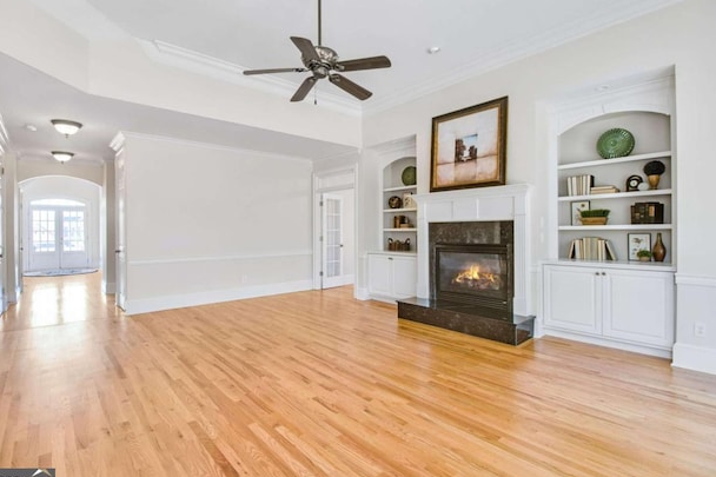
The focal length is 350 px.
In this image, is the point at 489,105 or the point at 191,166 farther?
the point at 191,166

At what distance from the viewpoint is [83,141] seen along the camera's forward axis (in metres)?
6.11

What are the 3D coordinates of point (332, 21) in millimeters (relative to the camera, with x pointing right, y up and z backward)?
(-274, 2336, -3838)

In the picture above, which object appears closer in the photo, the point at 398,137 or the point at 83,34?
the point at 83,34

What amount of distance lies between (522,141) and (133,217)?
5.82 m

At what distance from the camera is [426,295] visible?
542 cm

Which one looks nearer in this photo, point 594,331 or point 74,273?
point 594,331

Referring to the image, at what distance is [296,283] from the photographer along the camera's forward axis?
7.64 m

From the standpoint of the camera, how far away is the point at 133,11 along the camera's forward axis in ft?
11.9

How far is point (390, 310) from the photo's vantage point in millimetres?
5752

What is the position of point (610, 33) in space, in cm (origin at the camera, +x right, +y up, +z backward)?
(265, 215, -374)

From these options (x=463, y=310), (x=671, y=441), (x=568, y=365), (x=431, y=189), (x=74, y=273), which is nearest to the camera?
(x=671, y=441)

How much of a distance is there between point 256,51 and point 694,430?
541cm

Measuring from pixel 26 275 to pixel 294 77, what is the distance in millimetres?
11092

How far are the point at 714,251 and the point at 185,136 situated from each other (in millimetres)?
6761

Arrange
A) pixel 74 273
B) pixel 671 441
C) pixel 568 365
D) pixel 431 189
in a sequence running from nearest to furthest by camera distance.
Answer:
1. pixel 671 441
2. pixel 568 365
3. pixel 431 189
4. pixel 74 273

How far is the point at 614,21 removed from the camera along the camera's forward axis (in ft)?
12.1

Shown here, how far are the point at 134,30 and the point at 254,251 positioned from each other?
13.3 ft

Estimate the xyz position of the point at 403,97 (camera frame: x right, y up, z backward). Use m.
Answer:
(0.73, 2.29, -5.76)

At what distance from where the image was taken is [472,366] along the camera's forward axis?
3333 mm

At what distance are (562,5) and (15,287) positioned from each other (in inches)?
381

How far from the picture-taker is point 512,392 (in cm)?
280

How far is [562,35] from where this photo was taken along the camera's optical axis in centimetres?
403
